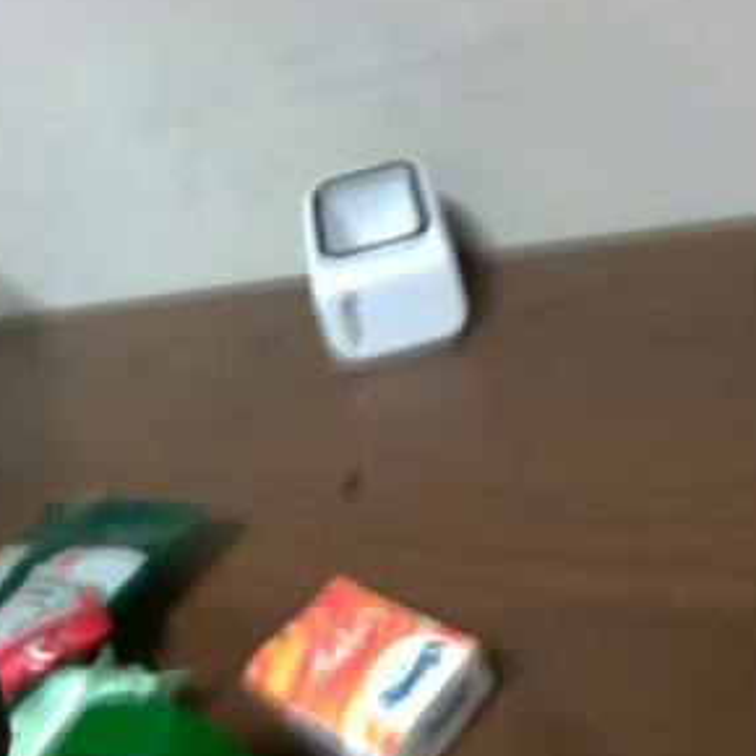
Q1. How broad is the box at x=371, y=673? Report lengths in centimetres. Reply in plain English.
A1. The physical width of the box at x=371, y=673 comes out to 7.1 cm.

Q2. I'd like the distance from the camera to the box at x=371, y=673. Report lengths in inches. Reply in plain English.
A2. Looking through the camera, the box at x=371, y=673 is about 11.1 in away.

